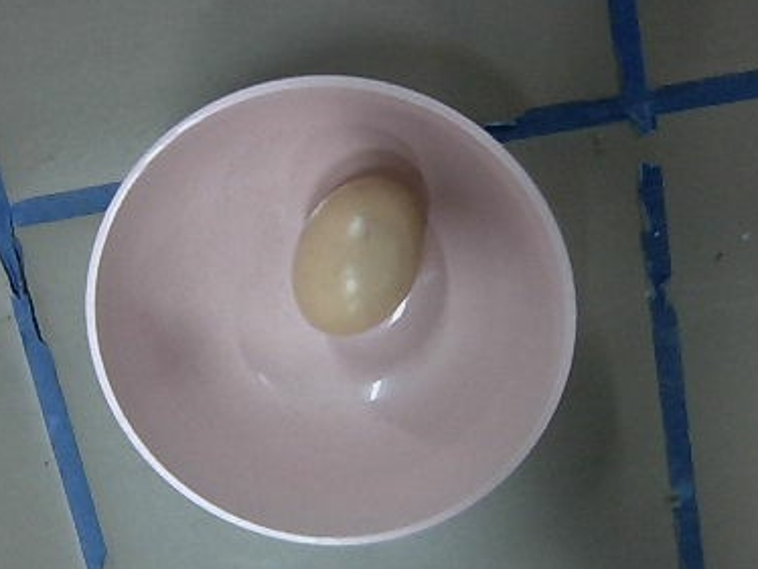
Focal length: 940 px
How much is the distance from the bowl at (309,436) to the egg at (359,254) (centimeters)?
6.8

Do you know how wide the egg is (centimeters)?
4.0

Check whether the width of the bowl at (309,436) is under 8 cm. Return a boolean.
False

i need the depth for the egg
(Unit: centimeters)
28.8

